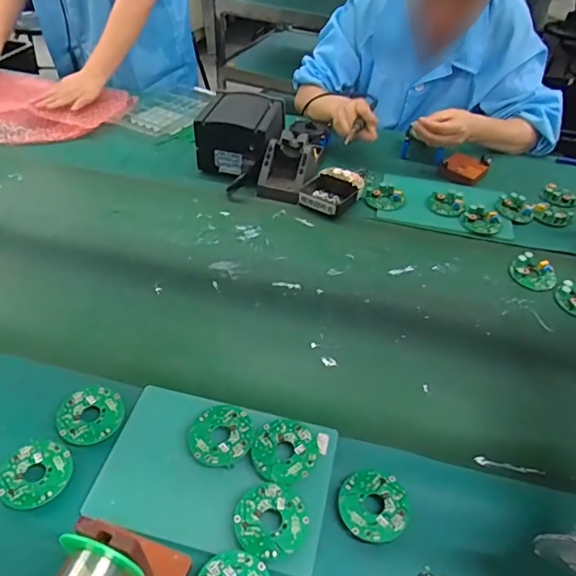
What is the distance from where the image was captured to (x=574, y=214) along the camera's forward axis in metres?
0.78

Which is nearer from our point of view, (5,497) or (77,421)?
(5,497)

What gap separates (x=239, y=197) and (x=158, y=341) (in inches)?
11.96

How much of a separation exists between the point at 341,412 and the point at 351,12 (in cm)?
84.9

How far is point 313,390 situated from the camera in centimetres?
58.1

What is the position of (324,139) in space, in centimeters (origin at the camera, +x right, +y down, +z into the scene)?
(6.9, -28.4, 93.4)

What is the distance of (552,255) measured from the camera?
72.9cm

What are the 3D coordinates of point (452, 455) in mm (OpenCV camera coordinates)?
(175, 178, 520)

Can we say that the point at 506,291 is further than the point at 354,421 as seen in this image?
Yes

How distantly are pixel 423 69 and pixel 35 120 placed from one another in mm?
780

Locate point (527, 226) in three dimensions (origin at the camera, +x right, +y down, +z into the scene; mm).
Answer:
(384, -98, 780)

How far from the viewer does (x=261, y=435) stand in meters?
0.49

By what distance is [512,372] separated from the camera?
0.59 m

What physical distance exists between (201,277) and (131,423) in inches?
9.57

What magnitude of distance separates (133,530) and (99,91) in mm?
905

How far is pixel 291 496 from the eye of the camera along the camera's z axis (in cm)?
45.3

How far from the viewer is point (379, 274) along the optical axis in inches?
28.03

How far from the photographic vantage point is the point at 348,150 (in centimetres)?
98.8

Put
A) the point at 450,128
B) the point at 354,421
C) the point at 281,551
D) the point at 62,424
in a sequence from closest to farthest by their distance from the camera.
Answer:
the point at 281,551
the point at 62,424
the point at 354,421
the point at 450,128

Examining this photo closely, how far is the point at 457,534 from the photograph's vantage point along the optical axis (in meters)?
0.45

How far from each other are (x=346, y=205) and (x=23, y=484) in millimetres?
595

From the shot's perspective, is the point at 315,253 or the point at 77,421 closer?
the point at 77,421

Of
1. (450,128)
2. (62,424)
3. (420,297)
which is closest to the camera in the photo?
(62,424)
